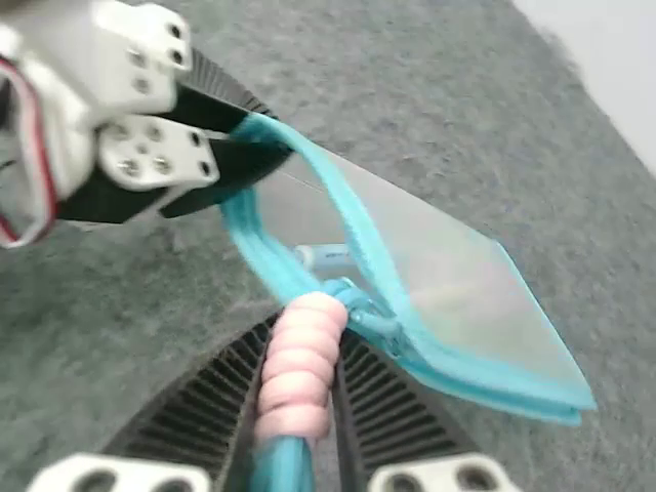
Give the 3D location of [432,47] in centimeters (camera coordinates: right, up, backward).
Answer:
(8.0, 16.9, -39.4)

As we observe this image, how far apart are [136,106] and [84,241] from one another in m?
0.144

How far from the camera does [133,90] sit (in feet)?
0.460

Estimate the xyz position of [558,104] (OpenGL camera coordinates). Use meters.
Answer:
(0.197, 0.127, -0.415)

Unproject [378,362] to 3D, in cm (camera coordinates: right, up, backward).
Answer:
(1.0, -2.7, -10.9)

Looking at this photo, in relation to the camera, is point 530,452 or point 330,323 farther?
point 530,452

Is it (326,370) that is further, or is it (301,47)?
(301,47)

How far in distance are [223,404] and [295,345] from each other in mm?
25

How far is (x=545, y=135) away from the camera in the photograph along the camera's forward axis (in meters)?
0.399

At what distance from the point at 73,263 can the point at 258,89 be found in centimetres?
16.5

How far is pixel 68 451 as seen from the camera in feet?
0.729

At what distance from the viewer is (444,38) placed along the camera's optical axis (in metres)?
0.403

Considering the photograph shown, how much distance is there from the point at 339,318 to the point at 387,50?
0.311 metres

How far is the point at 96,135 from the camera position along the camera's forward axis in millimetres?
139

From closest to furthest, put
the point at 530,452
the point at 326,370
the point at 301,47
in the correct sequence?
the point at 326,370, the point at 530,452, the point at 301,47

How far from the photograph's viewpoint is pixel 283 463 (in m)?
0.095

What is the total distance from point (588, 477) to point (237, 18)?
39.8 centimetres

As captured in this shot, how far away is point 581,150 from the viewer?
15.96 inches

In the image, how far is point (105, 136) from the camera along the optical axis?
0.139 metres

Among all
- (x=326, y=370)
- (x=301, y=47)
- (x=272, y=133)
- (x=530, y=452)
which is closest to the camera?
(x=326, y=370)

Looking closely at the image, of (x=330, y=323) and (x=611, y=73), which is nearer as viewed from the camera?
(x=330, y=323)

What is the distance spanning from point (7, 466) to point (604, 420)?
1.161 ft

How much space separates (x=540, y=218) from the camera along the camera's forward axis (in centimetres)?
36.4
